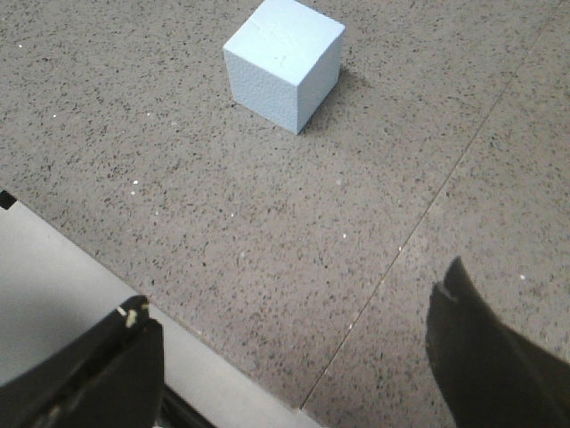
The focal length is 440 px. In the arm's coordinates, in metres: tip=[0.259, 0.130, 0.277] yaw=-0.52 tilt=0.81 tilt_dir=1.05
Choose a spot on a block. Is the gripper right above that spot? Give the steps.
Block: at (281, 55)
Where the gripper would land: (295, 376)
Error right in the image ≈ -0.003 m
Error up in the image ≈ 0.188 m
Image right, in the arm's axes = (cos(yaw), sin(yaw)) = (cos(-0.52), sin(-0.52)) = (0.868, -0.497)
Image up, in the arm's axes = (-sin(yaw), cos(yaw)) = (0.497, 0.868)
Move = error right · image right + error up · image up = -0.003 · (0.868, -0.497) + 0.188 · (0.497, 0.868) = (0.091, 0.165) m
Target = tip + move = (0.259, 0.130) + (0.091, 0.165) = (0.350, 0.295) m
Length of the move = √(0.091² + 0.165²) = 0.188 m
Lined up (within 0.02 m)? 0.188 ≥ 0.02, so no
